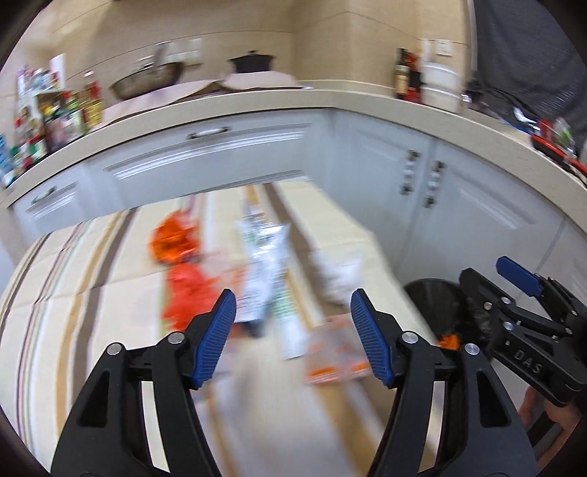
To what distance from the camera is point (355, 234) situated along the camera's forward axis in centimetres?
30.7

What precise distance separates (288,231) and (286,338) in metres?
0.159

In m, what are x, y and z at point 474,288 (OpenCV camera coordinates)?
(0.123, 0.035, 0.116)

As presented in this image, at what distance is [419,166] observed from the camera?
1.525 ft

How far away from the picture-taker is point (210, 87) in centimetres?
52.9

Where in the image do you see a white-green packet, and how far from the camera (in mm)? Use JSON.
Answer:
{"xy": [264, 257], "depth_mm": 224}

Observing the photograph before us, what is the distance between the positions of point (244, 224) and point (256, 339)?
0.539 feet

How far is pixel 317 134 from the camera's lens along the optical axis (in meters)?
0.719

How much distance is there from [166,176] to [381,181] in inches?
24.63

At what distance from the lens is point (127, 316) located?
0.189 meters

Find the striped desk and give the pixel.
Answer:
[92, 294]

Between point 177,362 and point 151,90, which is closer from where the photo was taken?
point 177,362

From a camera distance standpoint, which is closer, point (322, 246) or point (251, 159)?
point (322, 246)

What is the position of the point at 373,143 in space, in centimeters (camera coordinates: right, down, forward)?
(22.7, -26.7, 58.2)

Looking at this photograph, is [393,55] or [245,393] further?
[393,55]

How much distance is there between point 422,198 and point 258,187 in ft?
1.268

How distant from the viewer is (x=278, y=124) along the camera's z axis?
0.638 meters

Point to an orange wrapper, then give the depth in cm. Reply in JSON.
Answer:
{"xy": [176, 242], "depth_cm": 23.0}

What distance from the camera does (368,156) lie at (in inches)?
24.37

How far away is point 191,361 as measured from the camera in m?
0.064
